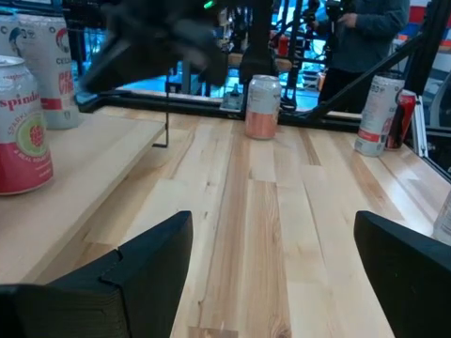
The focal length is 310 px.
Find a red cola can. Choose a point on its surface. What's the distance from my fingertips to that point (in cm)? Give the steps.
Where the fingertips would meet: at (274, 225), depth ≈ 11.0 cm
Red cola can: at (407, 98), depth ≈ 59.4 cm
Forward = object depth − fingertip depth = 59.4 − 11.0 = 48.4 cm
Right of the fingertips ≈ 30.6 cm
Down from the fingertips ≈ -16.5 cm
Straight-line distance = √(forward² + right² + down²) = √(48.4² + 30.6² + (-16.5)²) = 59.6 cm
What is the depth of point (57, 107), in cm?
42.5
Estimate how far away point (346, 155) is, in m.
0.593
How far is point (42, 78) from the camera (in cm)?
40.3
